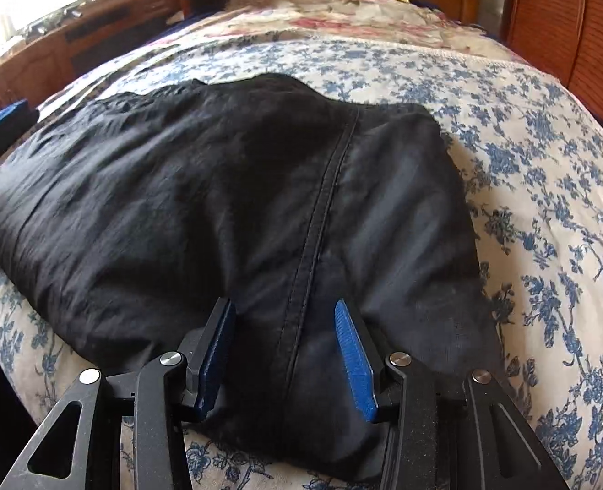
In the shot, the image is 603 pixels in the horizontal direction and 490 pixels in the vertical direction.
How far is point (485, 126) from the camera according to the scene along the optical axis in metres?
0.300

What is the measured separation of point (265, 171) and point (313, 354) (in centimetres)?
11.0

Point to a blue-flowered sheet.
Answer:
[557,187]

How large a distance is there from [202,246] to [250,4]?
1.573 metres

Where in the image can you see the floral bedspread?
(567, 228)

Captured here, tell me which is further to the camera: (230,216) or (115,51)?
(115,51)

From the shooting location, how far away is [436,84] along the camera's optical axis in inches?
14.85

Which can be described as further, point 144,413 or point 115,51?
point 115,51

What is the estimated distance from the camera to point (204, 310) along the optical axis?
0.388 ft

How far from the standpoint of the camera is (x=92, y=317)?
4.26 inches

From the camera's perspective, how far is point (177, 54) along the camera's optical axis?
0.517m

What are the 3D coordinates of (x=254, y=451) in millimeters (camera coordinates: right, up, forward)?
(-18, -89, 96)

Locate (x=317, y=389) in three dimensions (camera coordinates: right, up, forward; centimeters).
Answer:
(0.7, -5.6, 10.0)

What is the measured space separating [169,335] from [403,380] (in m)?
0.093

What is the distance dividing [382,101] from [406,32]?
679 mm

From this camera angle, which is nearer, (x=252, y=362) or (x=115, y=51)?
(x=252, y=362)

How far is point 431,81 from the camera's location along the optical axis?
389mm

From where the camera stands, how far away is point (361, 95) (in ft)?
1.124

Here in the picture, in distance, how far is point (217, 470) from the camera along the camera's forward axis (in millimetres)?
95
